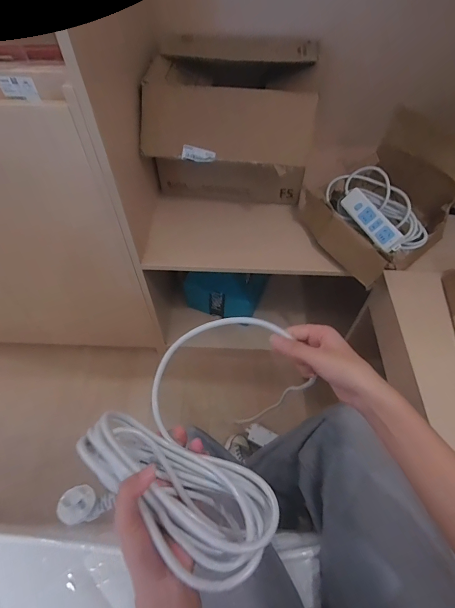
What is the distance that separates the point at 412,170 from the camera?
834 millimetres

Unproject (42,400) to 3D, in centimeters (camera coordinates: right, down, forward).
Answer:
(-60.7, 31.4, 110.5)

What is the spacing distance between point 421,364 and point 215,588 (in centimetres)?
55.0

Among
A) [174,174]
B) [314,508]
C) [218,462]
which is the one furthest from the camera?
[174,174]

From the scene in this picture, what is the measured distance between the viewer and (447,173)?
76.6 centimetres

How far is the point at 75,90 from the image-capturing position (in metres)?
0.502

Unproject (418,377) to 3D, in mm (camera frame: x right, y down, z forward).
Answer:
(366, 140, 645)

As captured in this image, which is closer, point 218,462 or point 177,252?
point 218,462

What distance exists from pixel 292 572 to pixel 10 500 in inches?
33.36

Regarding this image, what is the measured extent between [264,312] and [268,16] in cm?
90.0

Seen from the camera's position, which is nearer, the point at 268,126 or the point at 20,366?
the point at 268,126

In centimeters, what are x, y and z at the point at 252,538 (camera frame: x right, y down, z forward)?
(2.3, 21.4, 30.8)

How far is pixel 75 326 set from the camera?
1123mm

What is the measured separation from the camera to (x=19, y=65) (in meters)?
0.532

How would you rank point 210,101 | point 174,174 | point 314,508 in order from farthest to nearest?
point 174,174
point 210,101
point 314,508

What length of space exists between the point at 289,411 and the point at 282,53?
94.8 centimetres

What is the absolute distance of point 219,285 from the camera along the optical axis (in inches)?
42.69

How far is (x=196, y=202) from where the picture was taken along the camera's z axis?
93.7cm

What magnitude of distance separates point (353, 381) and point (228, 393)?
2.478 ft

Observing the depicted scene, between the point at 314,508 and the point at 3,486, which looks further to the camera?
the point at 3,486

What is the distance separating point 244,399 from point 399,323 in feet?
1.741

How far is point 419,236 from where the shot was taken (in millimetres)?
765

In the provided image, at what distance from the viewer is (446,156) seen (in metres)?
0.758
